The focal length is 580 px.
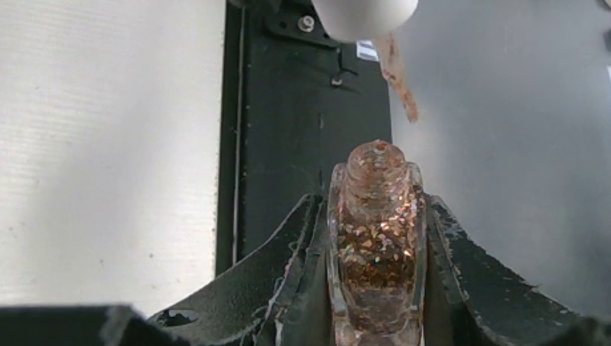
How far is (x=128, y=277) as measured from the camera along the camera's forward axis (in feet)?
1.249

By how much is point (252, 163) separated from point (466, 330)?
1.219 ft

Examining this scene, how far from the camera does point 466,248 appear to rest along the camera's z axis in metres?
0.105

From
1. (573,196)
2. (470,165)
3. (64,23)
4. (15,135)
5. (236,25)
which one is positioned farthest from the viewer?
(573,196)

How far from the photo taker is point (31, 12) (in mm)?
403

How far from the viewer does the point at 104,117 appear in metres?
0.403

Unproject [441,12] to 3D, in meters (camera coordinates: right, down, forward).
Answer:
(0.139, -0.165, 0.572)

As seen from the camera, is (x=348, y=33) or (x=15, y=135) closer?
(x=348, y=33)

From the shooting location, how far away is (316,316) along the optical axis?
0.101m

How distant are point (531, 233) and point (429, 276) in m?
0.468

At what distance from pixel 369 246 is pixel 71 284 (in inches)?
11.59

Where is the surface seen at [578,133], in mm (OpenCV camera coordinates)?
(306, -43, 611)

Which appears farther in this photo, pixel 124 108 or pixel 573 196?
pixel 573 196

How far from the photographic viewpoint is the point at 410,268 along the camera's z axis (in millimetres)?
120

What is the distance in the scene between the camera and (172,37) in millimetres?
439

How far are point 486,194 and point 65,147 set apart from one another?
0.351m

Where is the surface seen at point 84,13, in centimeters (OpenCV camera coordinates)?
(-15.1, -11.1, 41.7)

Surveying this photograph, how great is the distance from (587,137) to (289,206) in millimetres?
378

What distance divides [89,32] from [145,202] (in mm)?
126

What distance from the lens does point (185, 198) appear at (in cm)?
40.9

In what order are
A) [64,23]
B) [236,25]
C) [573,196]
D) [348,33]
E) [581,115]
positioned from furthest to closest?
[581,115], [573,196], [236,25], [64,23], [348,33]

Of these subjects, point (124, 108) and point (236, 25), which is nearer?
point (124, 108)

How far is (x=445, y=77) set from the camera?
550 millimetres
